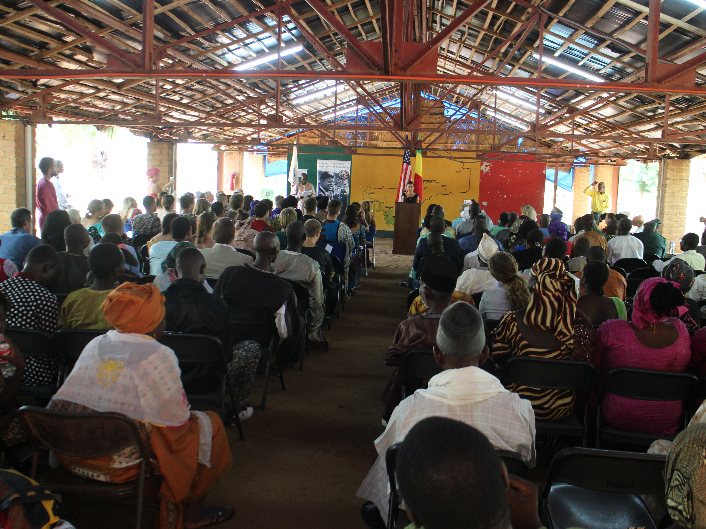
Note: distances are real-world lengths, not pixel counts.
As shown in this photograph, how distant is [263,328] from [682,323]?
2.49 meters

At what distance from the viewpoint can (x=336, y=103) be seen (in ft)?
49.6

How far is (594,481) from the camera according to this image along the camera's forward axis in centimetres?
169

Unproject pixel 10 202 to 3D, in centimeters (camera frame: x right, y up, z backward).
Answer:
(-606, 110, -936)

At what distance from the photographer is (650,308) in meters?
2.52

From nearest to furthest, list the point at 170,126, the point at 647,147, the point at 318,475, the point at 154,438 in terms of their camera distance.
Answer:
the point at 154,438, the point at 318,475, the point at 170,126, the point at 647,147

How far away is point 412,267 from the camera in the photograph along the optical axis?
7264 mm

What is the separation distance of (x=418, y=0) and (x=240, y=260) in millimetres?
8414

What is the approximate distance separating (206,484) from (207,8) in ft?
25.8

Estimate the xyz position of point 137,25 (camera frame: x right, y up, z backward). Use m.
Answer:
(-3.23, 3.60, -7.91)

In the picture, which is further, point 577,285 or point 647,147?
point 647,147

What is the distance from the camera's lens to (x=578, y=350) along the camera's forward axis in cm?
267

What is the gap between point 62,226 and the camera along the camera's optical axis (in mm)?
4516

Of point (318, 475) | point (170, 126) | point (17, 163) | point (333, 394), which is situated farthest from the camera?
point (170, 126)

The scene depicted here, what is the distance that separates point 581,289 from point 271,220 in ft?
15.2

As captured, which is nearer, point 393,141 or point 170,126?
point 170,126

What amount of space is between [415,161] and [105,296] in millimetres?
10572

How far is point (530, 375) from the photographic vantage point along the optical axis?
251 cm

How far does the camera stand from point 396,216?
11.8 m

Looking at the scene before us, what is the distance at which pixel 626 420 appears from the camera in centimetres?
256

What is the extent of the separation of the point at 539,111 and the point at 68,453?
10.3m

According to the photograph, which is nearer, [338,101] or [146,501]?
[146,501]

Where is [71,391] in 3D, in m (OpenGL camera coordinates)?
(-1.04, -0.47, -1.95)
